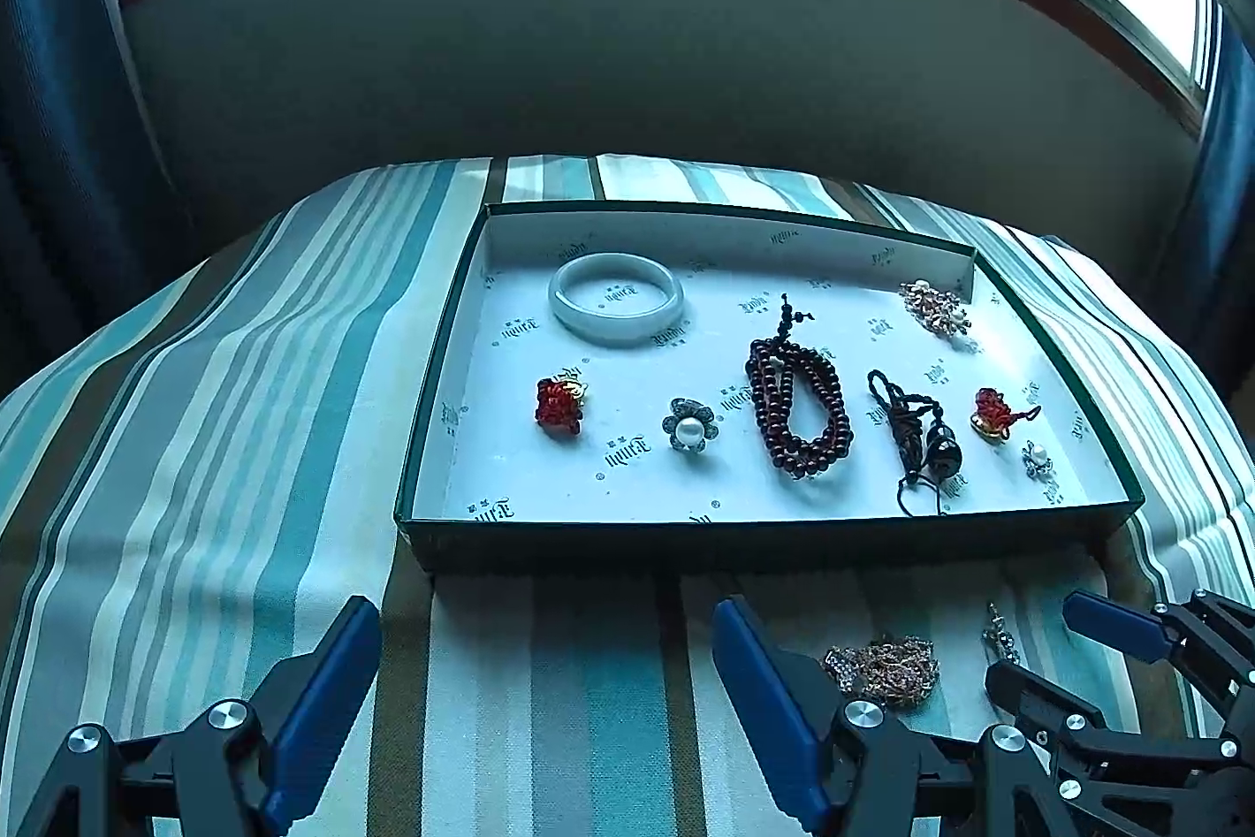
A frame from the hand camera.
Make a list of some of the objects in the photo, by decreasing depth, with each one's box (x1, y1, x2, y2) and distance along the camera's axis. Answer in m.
- small silver jewelry: [900, 279, 970, 338], 0.253 m
- white jade bangle: [549, 253, 684, 346], 0.252 m
- shallow jewelry box: [395, 202, 1143, 574], 0.216 m
- red bead jewelry: [535, 378, 585, 436], 0.213 m
- red bead jewelry: [745, 295, 854, 479], 0.211 m
- small silver jewelry: [662, 398, 719, 453], 0.201 m
- red bead jewelry: [970, 388, 1041, 441], 0.201 m
- black cord pendant: [869, 369, 962, 516], 0.192 m
- small silver jewelry: [821, 635, 939, 710], 0.144 m

